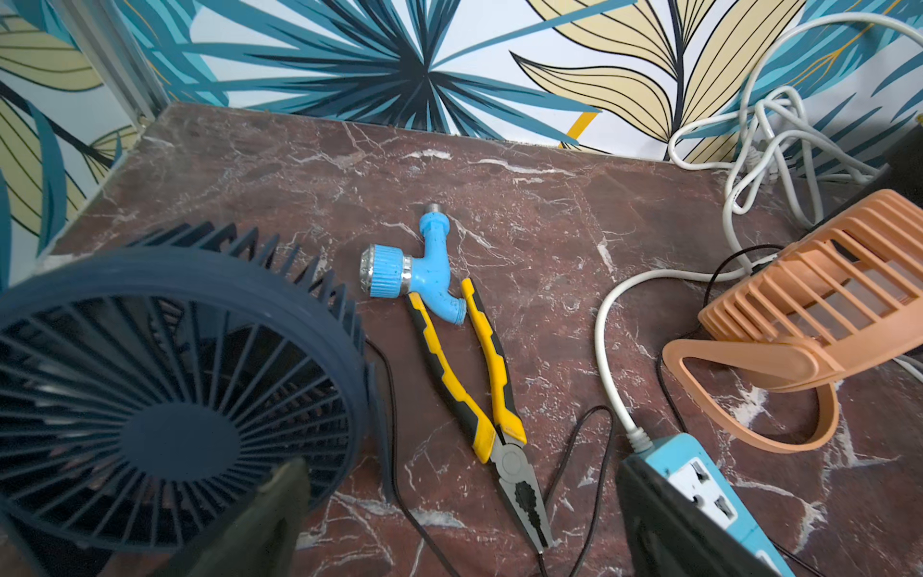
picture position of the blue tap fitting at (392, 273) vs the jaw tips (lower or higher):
higher
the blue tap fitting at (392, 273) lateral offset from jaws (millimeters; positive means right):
-50
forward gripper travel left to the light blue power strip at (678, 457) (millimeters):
74
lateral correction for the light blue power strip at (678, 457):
right
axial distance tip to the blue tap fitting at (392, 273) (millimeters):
156
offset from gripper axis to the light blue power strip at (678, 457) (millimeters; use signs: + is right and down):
(138, 94)
